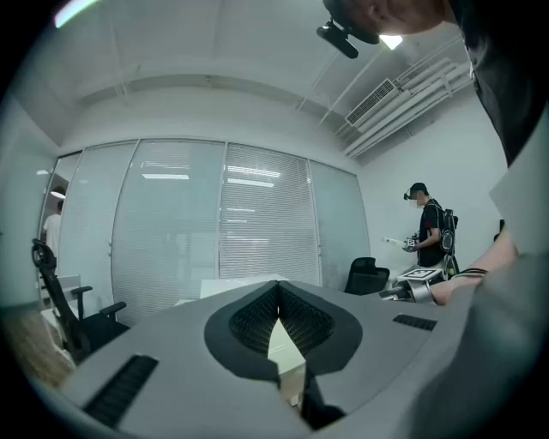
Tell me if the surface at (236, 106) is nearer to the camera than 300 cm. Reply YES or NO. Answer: YES
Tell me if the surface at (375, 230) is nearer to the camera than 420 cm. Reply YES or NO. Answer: YES
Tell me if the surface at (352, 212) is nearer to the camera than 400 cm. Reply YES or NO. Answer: YES
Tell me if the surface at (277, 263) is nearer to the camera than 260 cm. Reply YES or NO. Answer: YES
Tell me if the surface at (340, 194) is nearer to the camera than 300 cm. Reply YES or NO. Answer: YES
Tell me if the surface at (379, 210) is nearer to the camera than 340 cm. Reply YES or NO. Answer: YES
